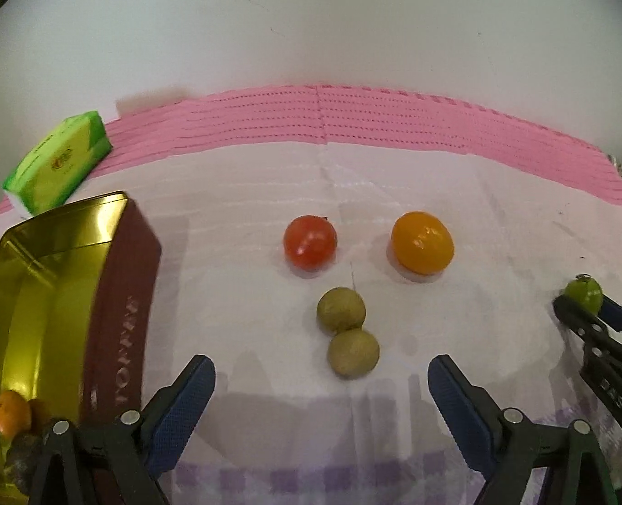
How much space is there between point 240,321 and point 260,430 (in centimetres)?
6.0

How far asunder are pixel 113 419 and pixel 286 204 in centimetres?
17.3

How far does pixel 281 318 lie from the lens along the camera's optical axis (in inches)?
5.90

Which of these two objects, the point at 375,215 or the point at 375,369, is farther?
the point at 375,215

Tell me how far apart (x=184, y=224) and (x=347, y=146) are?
0.15 m

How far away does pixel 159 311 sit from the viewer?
0.15 metres

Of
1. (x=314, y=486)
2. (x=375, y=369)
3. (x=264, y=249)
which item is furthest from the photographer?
(x=264, y=249)

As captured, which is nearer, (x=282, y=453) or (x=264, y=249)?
(x=282, y=453)

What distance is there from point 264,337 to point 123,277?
8.5 centimetres

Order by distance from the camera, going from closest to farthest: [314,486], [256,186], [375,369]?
[314,486] → [375,369] → [256,186]

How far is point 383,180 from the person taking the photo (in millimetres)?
217

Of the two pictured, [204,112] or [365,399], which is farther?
[204,112]

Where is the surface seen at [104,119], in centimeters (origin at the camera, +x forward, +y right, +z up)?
(31.9, -32.6, 21.9)

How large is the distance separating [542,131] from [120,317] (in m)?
0.57

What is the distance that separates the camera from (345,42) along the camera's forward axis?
11.12 inches

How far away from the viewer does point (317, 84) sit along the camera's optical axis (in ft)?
1.08

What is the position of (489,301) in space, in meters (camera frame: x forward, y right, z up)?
(0.155, 0.116, -0.029)

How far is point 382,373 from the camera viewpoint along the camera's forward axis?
13.1 centimetres

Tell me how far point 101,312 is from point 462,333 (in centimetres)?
19.3

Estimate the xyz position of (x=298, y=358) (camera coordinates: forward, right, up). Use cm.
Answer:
(13.7, -0.7, -5.4)

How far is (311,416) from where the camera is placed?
119 mm

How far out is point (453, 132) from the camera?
0.893 feet

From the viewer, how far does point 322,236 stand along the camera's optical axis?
0.15m
